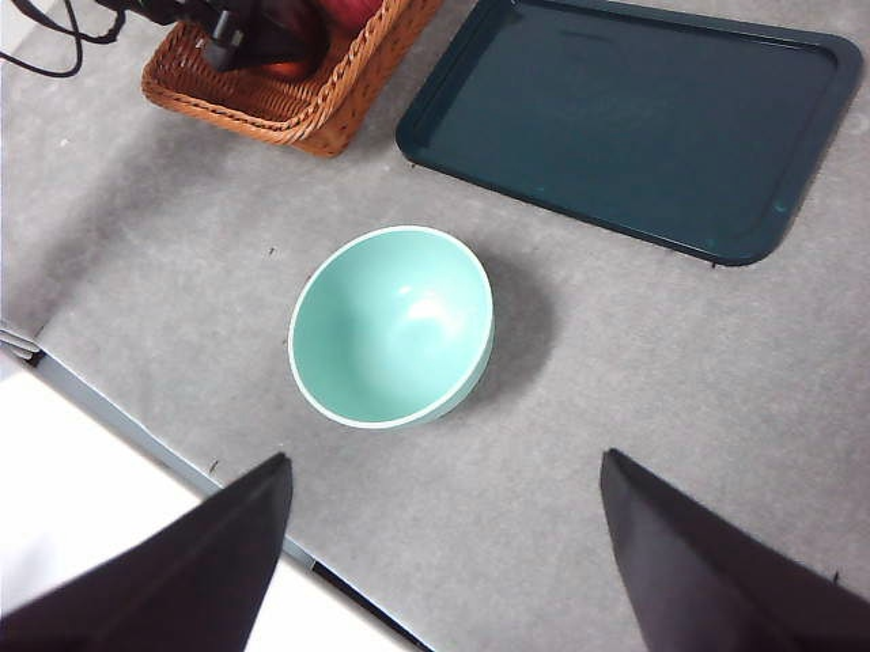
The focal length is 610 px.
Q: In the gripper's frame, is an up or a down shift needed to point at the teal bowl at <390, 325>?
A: down
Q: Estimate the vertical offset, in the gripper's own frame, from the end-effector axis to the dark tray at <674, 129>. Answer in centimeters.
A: up: 4.7 centimeters
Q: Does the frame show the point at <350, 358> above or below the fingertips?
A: above
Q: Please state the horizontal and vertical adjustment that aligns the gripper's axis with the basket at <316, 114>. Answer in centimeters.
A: left: 8.6 centimeters / up: 5.4 centimeters
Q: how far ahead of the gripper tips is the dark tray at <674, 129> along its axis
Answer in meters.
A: approx. 0.296 meters
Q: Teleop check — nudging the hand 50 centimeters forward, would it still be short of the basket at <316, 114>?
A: nope
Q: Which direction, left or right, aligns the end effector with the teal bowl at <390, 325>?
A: left
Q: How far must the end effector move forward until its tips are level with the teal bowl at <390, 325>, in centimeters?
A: approx. 26.2 centimeters
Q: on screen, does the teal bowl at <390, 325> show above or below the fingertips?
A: above
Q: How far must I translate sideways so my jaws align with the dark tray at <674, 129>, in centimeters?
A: right: 14.2 centimeters
